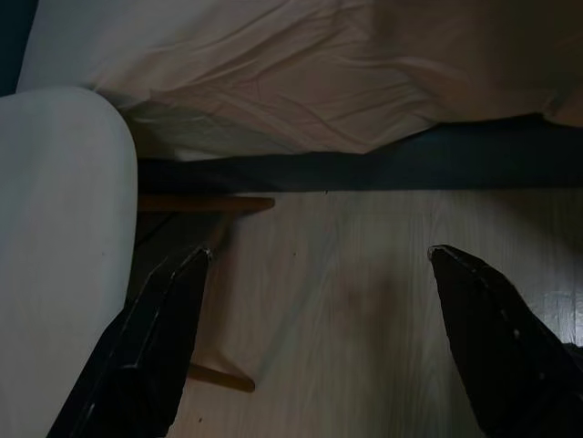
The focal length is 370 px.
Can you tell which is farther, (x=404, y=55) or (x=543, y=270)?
(x=543, y=270)

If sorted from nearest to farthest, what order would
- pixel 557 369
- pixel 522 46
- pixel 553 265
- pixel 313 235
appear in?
pixel 557 369 < pixel 522 46 < pixel 553 265 < pixel 313 235

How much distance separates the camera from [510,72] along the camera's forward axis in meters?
0.30

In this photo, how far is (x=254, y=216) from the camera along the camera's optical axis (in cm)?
77.0

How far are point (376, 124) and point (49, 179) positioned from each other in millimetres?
385

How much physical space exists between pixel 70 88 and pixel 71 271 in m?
0.24

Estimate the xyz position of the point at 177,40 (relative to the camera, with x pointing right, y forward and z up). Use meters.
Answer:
(-0.115, 0.356, 0.170)

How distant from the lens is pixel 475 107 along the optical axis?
361 millimetres

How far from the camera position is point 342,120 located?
402 mm

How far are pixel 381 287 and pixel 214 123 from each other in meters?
0.37

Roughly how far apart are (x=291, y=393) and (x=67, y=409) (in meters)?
0.63

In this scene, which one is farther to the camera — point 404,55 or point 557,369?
point 404,55

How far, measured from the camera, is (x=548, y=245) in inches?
20.81

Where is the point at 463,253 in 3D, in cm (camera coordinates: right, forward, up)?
(4.4, 9.8, -0.9)

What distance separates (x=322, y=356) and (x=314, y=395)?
0.206 feet

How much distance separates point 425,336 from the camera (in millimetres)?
559

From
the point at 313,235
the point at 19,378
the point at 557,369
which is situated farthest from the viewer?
the point at 313,235

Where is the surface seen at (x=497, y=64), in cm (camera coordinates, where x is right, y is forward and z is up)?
(15.8, 29.3, 12.1)

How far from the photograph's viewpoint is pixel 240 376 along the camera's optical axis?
70.2 cm

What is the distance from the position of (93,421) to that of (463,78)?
34.8 centimetres

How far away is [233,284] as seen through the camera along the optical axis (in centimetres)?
75.8

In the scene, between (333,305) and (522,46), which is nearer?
(522,46)

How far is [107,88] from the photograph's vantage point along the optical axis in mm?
447
